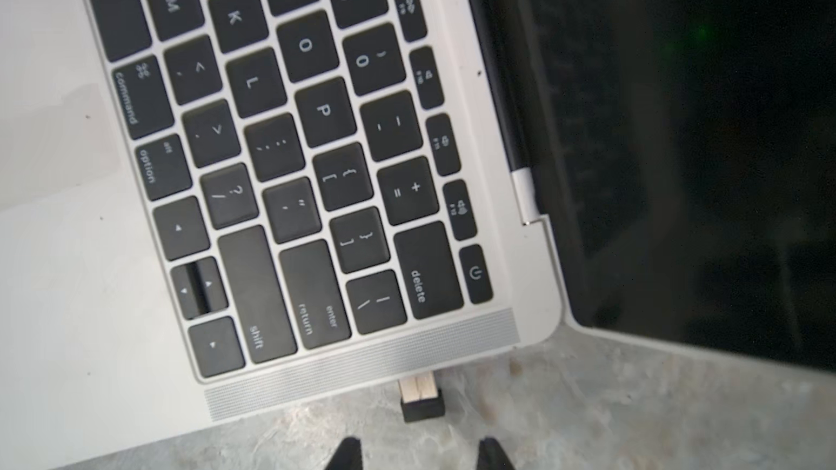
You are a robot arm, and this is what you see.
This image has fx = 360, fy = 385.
A vertical line starts at the photo's centre and slides sideways. To reach a side edge without ever crossing the laptop seen at (39, 263), which way should it slide, left or right?
A: right
B: left
Answer:
A
Should a rope on the laptop seen at (39, 263) be pulled leftwards to centre it in the frame?
A: yes
B: no
Answer:
B
If the items were listed from top to bottom as they appear in the image, would the laptop seen at (39, 263) come after the wireless mouse receiver seen at (422, 401)?
A: no
B: yes
Answer:
A
